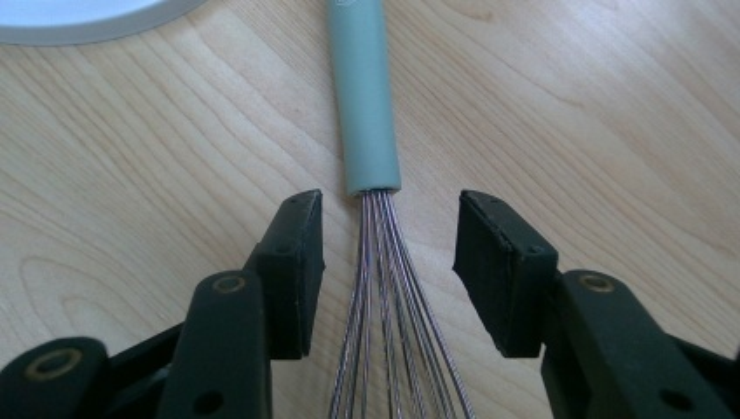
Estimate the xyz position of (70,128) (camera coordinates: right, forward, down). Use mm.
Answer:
(-122, 154, -33)

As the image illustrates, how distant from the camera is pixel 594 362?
5.5 centimetres

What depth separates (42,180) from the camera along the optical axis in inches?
5.88

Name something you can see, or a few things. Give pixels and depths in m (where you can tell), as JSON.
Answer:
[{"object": "whisk wires", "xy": [384, 288]}, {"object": "teal handle", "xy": [363, 96], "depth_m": 0.154}]

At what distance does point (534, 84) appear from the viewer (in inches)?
7.64

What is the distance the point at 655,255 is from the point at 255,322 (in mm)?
212

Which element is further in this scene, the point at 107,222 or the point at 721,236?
the point at 721,236

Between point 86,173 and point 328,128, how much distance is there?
0.10m

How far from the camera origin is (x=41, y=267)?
14.5cm

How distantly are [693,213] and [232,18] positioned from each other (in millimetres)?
253

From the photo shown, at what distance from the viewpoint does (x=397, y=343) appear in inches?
6.46

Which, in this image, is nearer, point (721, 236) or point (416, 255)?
point (416, 255)

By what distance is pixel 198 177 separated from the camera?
0.16 m

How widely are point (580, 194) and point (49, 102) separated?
0.24 metres

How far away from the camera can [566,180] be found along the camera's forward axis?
0.19 m

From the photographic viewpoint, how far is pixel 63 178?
0.494 ft

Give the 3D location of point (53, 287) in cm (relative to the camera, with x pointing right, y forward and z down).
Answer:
(-12.2, 14.5, 3.0)

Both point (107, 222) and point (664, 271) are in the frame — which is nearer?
point (107, 222)
